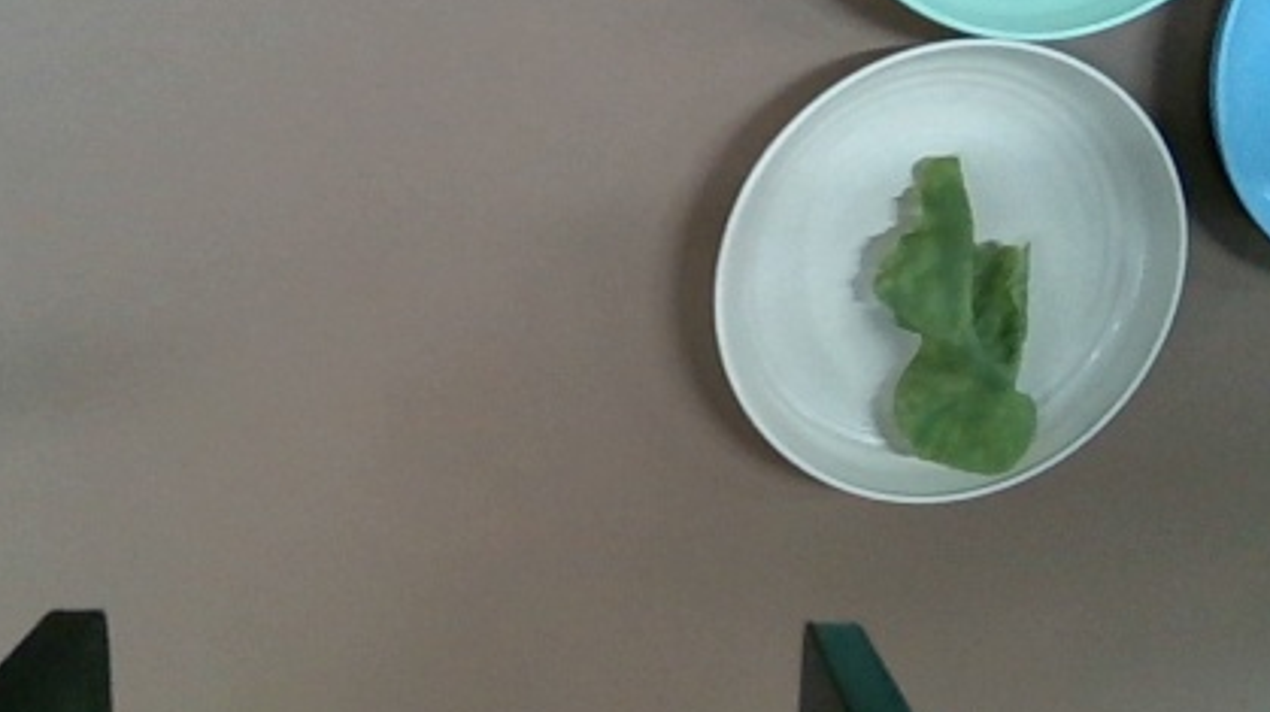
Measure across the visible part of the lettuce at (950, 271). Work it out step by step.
Physical size: about 13.6 cm
Opposite edges: (946, 155), (959, 467)
Size in pixels = sqrt((959 - 946)^2 + (467 - 155)^2) = 312 px
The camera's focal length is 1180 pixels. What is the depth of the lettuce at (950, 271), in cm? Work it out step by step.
Depth = focal length * physical size / size in pixels = 1180 * 13.6 / 312 = 51.4 cm
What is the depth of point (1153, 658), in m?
0.572
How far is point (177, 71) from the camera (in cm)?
44.6
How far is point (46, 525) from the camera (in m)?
0.493
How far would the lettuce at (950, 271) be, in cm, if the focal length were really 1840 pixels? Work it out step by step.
Depth = focal length * physical size / size in pixels = 1840 * 13.6 / 312 = 80.2 cm
